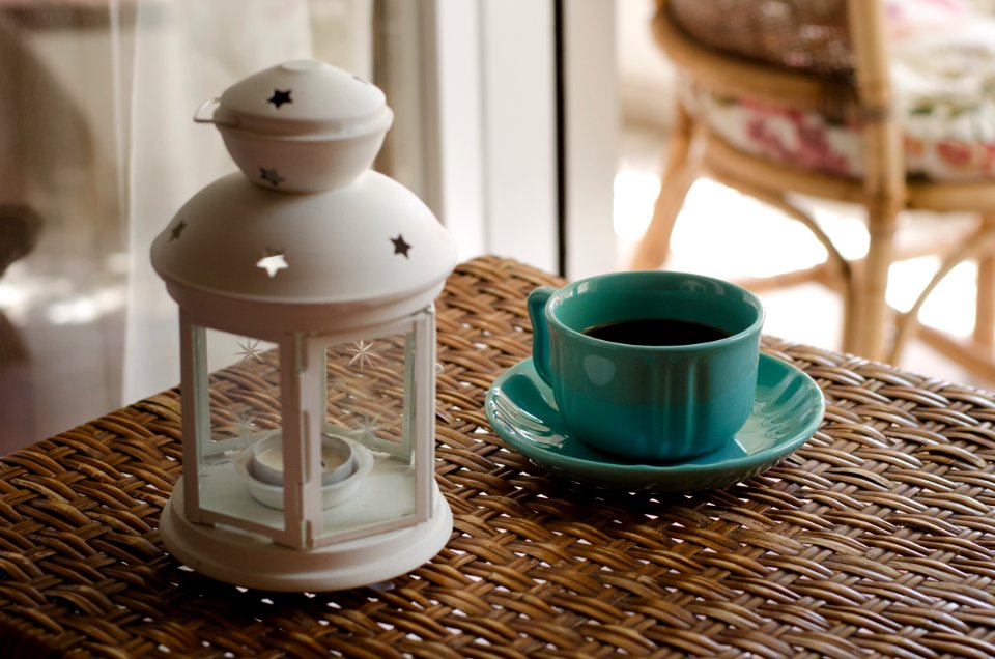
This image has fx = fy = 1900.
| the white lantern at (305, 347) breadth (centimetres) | 10.1 |
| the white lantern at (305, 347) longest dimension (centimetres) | 21.0 |
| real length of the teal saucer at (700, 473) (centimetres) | 14.6 |
